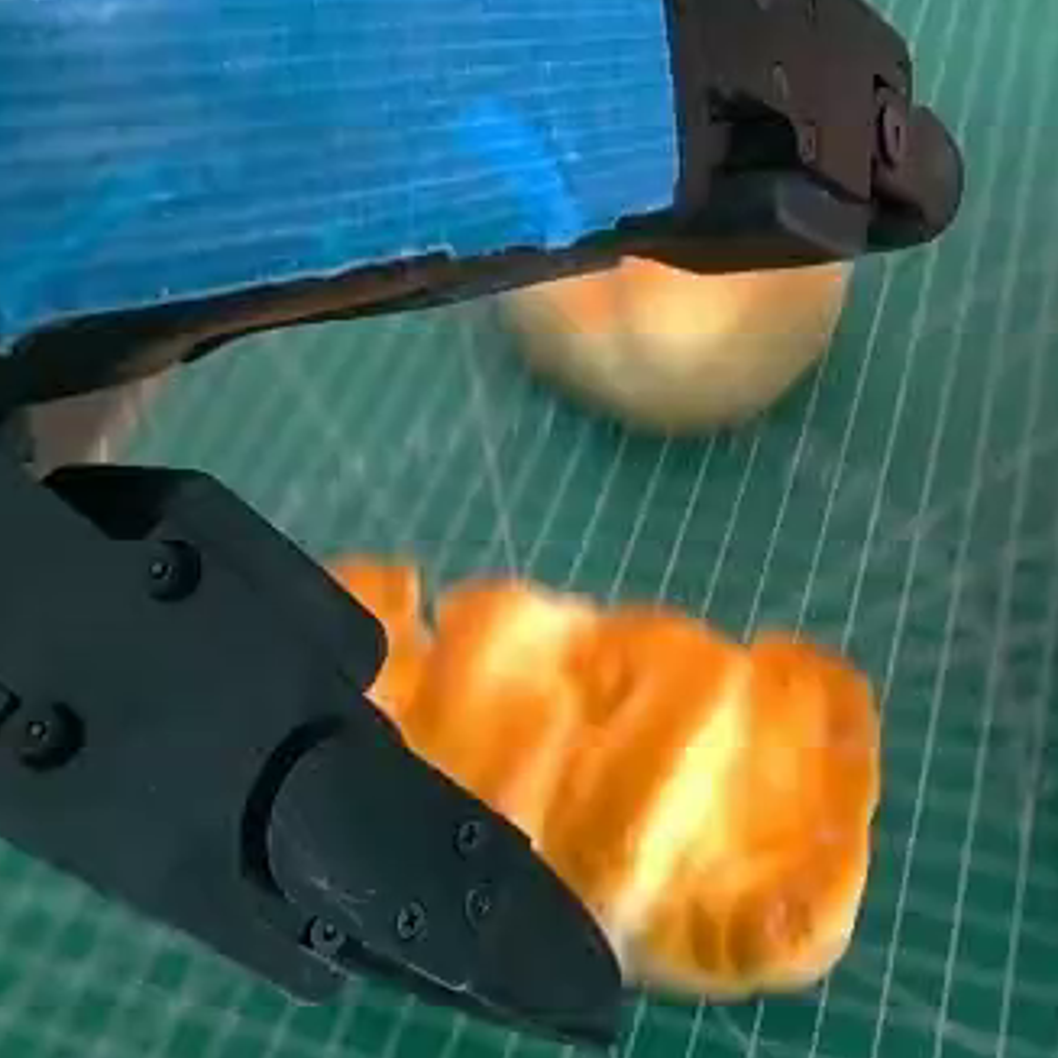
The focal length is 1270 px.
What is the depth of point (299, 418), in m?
0.293
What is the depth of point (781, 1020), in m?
0.205
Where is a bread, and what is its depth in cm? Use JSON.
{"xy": [681, 354], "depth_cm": 25.9}
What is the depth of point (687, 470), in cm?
27.6
